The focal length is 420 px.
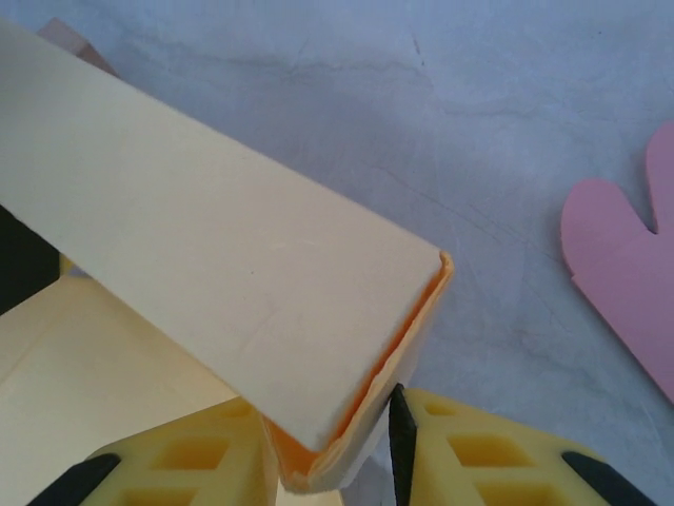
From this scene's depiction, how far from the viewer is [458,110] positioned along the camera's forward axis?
0.204m

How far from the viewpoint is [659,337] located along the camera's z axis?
16.2 cm

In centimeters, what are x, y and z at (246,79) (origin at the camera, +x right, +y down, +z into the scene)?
(-4.6, -9.5, 22.3)

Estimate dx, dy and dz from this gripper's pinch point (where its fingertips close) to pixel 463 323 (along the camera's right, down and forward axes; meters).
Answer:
(0.054, -0.006, 0.082)

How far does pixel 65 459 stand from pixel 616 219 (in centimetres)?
25.1

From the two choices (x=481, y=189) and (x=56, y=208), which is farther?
(x=481, y=189)

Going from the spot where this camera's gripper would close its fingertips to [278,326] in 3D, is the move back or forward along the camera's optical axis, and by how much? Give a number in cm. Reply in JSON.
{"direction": "back", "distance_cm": 2.6}

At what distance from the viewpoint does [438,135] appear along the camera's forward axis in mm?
201

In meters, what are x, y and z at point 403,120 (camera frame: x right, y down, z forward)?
(0.036, -0.067, 0.206)

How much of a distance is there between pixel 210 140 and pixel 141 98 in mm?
23

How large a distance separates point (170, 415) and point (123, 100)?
0.426 feet

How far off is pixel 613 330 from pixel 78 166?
0.634ft

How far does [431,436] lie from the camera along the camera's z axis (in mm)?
67

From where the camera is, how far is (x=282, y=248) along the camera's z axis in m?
0.073

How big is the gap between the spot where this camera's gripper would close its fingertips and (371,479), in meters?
0.087

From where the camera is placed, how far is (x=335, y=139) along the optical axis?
207mm

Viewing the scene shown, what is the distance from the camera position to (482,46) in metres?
0.213

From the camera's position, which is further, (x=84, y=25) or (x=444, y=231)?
(x=84, y=25)

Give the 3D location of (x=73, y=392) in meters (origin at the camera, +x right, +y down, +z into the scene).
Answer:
(-0.112, 0.060, 0.177)

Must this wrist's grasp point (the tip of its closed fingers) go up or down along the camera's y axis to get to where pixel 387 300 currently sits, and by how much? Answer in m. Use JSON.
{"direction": "up", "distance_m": 0.028}

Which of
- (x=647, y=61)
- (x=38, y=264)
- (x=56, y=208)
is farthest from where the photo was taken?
(x=647, y=61)

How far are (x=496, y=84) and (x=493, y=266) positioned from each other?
0.095 metres

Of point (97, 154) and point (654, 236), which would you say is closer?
point (97, 154)

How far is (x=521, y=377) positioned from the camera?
0.544 ft

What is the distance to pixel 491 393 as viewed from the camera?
16.5cm

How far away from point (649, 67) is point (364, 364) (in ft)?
0.752

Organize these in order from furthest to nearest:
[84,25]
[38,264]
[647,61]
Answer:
[84,25]
[647,61]
[38,264]
